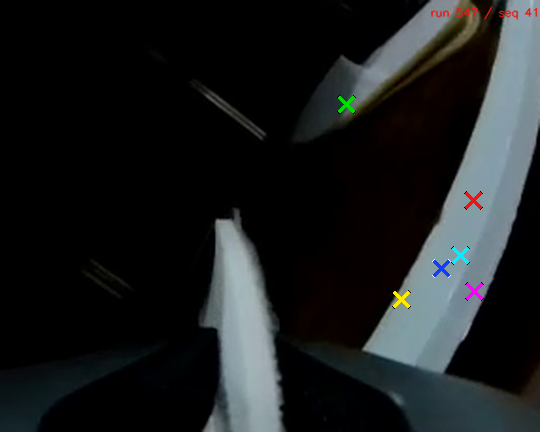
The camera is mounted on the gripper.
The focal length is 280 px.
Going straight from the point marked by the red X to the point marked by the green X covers 19 centimetres.
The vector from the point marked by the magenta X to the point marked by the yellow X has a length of 3 centimetres.
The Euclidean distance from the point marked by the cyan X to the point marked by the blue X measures 1 centimetre.
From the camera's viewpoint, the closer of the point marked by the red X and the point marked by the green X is the point marked by the red X.
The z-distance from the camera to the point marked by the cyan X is 12 centimetres.
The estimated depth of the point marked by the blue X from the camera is 12 centimetres.
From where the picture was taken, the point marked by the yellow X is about 12 centimetres away.
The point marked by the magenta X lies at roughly 11 centimetres from the camera.
